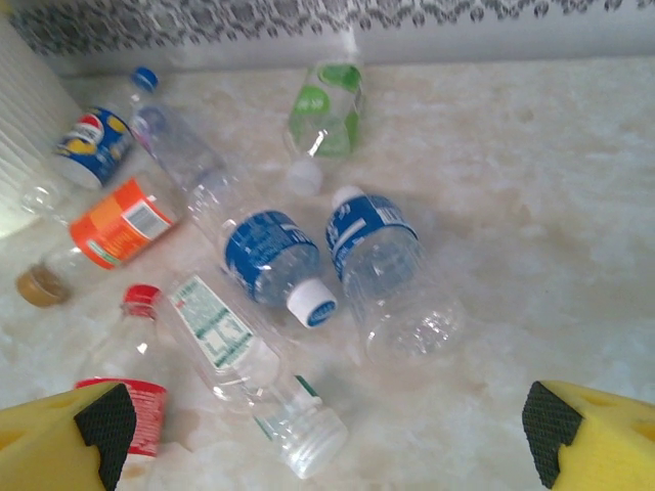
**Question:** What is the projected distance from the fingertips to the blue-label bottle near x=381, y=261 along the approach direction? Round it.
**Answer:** Approx. 6 inches.

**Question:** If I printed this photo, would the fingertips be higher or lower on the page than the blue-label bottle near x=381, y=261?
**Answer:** In the photo, the fingertips appear lower than the blue-label bottle near x=381, y=261.

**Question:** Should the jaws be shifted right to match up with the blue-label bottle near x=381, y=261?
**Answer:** Yep

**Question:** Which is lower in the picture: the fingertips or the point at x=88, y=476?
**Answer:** In the picture, the point at x=88, y=476 appears lower than the fingertips.

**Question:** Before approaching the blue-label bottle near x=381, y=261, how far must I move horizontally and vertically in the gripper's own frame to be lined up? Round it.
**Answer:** 1 inch to the right / 2 inches down.

